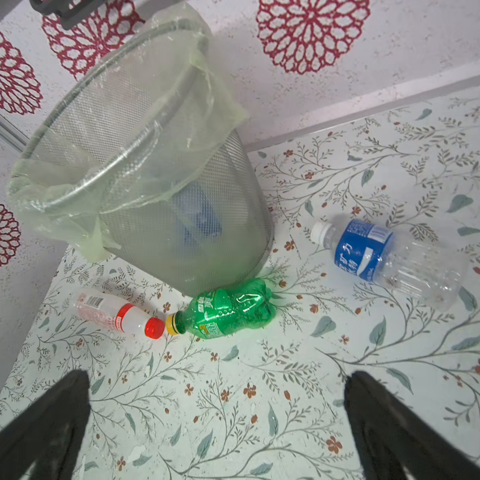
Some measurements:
Q1. Which way, right or left, would the white-capped bottle near (410, 265) travel in the picture if someone kicked it straight away from the yellow cap near (172, 317)?
A1. Right

Q2. If the green bottle near (223, 311) were pushed sideways until it fit snugly against the white-capped bottle near (410, 265), which way would it travel in the photo, left or right?
A2. Right

